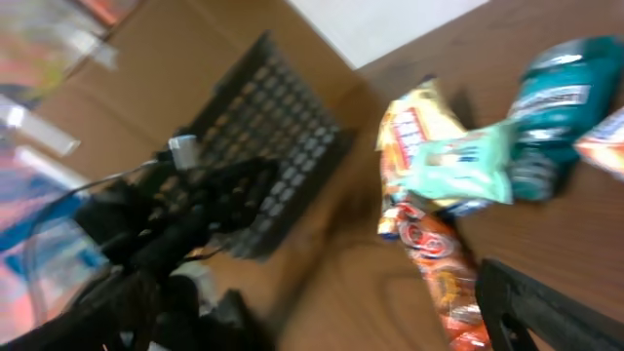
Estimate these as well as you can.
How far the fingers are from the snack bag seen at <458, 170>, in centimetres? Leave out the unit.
22.8
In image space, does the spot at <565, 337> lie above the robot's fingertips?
no
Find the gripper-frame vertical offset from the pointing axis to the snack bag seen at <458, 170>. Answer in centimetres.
4.1 down
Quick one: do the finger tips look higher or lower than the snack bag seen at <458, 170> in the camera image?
lower
